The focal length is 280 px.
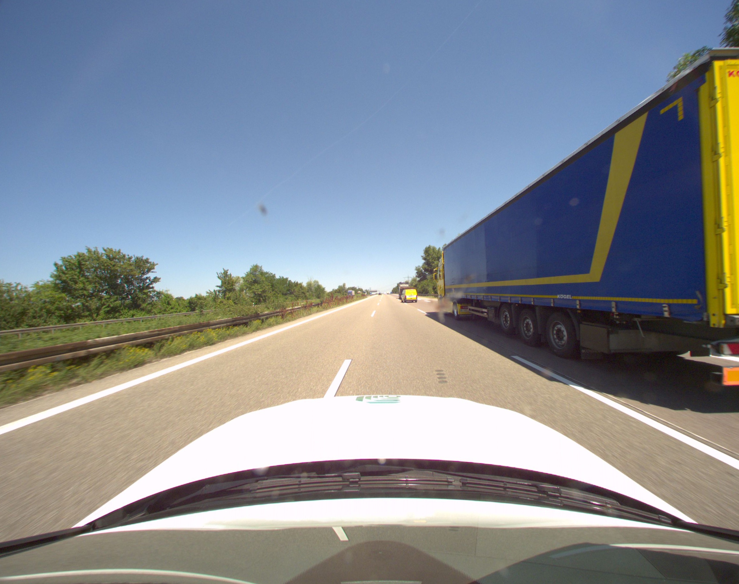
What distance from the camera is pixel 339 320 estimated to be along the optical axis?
16.1 meters

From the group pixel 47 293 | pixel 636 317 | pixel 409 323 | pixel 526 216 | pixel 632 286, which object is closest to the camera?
pixel 632 286

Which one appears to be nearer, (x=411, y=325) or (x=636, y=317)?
(x=636, y=317)

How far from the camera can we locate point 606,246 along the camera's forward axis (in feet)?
15.0

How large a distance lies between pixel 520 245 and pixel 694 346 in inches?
165

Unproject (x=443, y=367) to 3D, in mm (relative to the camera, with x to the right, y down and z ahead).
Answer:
(1351, 1497, 5428)

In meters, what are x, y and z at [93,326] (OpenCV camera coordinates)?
(-6.94, 0.89, 6.81)

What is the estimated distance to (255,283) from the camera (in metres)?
62.0

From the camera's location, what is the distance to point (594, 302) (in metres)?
4.82

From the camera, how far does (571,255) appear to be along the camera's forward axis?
17.7 ft

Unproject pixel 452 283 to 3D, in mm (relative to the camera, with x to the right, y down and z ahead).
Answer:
(4156, -351, 14770)

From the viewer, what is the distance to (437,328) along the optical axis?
1096cm

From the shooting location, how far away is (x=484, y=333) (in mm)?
9296

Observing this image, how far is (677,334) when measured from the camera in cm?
394

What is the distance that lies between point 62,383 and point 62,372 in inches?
11.4

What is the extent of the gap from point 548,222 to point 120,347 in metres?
10.2

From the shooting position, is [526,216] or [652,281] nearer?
[652,281]

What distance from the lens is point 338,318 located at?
16897 mm

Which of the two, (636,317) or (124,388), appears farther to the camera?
(124,388)

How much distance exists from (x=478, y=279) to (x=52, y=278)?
121 ft

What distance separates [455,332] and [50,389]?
32.3 feet

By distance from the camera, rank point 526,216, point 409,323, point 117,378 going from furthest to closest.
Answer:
point 409,323, point 526,216, point 117,378

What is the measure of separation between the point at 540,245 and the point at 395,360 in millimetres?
4295
